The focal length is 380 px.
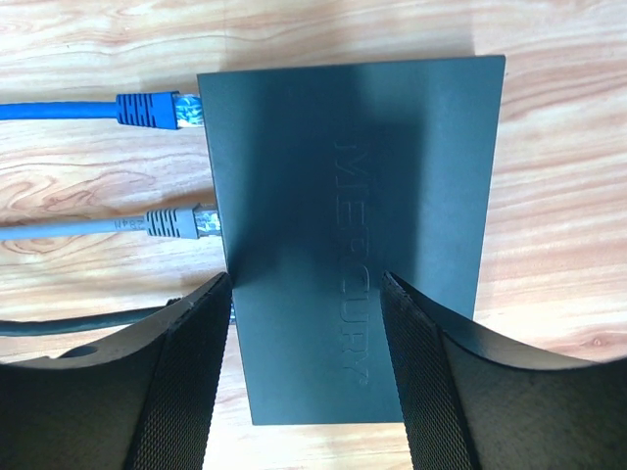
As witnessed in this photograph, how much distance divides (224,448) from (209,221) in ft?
0.504

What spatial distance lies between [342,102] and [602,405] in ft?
0.341

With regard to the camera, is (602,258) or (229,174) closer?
(229,174)

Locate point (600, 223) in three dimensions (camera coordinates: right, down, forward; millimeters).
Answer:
(128, -4, 165)

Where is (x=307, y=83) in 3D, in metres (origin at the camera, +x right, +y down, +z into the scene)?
(-0.001, -0.048, 0.121)

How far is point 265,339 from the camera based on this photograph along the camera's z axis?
0.529 ft

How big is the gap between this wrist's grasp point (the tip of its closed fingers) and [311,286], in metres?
0.002

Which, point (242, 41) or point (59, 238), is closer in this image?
point (242, 41)

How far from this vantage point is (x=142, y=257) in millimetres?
176

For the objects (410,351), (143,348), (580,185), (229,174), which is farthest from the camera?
(580,185)

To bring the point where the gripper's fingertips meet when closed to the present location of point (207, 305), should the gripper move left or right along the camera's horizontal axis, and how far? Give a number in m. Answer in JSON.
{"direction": "left", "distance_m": 0.030}

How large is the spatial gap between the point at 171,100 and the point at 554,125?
0.147 meters

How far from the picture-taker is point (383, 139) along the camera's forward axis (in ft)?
0.418

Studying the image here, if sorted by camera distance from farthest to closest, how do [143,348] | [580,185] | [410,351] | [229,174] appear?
[580,185] > [229,174] > [410,351] > [143,348]

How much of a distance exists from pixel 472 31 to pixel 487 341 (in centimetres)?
11.3

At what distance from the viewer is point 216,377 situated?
0.408ft

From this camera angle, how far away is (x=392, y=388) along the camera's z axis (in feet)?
0.561

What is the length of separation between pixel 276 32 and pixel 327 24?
19 millimetres

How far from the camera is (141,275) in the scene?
180mm

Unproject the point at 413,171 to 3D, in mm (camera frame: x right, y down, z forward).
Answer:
(36, -21, 132)

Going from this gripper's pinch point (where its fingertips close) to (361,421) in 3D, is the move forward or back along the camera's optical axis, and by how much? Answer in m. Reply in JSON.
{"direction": "forward", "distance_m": 0.030}

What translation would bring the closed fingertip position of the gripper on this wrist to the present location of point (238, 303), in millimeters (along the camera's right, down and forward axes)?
(-28, 8, 6)

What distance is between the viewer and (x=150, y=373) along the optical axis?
0.074 meters

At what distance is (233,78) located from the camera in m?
0.121

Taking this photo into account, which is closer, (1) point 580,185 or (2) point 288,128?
(2) point 288,128

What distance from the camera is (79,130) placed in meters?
0.154

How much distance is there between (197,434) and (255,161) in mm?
86
